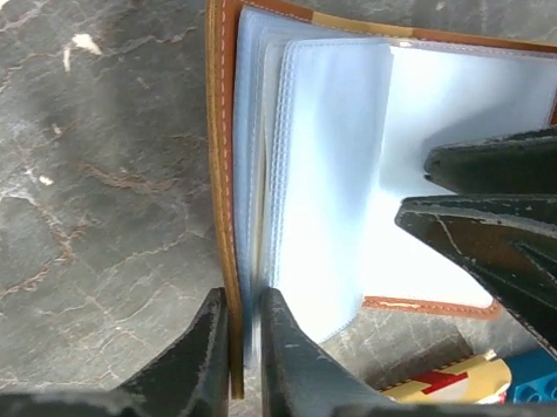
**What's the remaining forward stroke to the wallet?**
3.9 cm

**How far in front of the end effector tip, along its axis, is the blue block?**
1.9 cm

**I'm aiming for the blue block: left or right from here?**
right

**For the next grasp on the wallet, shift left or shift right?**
right

